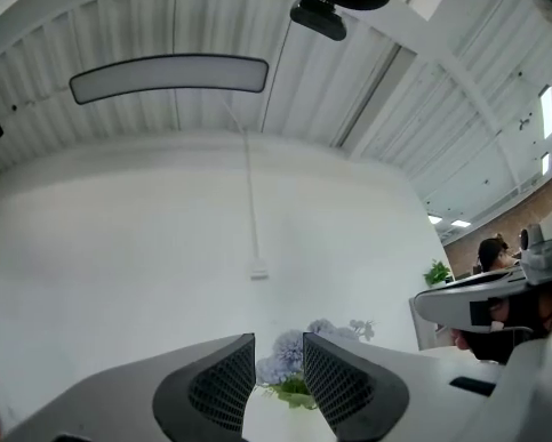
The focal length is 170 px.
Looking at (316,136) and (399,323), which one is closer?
(399,323)

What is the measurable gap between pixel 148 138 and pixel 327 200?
1547mm

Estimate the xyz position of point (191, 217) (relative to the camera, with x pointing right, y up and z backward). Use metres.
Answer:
(-0.476, 0.028, -0.927)

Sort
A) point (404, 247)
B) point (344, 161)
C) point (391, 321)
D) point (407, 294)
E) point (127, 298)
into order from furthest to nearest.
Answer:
point (344, 161) → point (404, 247) → point (407, 294) → point (391, 321) → point (127, 298)

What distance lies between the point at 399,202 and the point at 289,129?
1308 mm

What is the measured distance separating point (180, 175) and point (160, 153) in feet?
1.04

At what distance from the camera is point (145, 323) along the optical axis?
580 mm

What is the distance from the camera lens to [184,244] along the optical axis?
832mm

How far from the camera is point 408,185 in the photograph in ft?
6.06

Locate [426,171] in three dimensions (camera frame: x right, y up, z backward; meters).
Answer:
(2.286, 0.837, -2.121)

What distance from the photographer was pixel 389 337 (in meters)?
0.77

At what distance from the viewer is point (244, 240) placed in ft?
3.03

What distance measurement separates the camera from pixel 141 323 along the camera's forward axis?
0.57m

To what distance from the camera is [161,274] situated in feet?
2.37

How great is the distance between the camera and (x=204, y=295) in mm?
720

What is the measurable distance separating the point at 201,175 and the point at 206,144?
1.204ft

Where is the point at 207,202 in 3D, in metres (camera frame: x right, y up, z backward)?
(-0.409, 0.115, -1.004)

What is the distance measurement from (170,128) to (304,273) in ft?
5.32

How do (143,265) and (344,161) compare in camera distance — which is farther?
(344,161)

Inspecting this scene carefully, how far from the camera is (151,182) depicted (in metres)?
1.00

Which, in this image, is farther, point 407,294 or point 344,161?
point 344,161

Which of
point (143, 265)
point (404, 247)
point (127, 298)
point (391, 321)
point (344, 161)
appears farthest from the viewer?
point (344, 161)

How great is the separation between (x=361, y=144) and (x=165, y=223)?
5.765 ft
